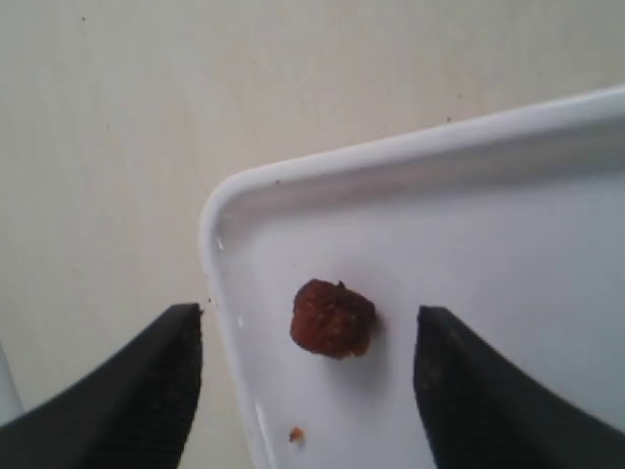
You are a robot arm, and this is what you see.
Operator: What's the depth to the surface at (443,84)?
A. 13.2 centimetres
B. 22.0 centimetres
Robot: A
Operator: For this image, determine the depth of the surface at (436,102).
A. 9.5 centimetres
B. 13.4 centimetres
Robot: B
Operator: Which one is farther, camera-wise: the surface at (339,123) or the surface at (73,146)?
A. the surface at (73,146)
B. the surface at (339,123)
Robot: A
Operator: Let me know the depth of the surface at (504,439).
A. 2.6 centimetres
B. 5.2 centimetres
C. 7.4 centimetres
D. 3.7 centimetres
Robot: C
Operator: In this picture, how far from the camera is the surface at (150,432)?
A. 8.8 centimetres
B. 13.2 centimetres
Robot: A
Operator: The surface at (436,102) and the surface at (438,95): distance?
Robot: 0.2 centimetres
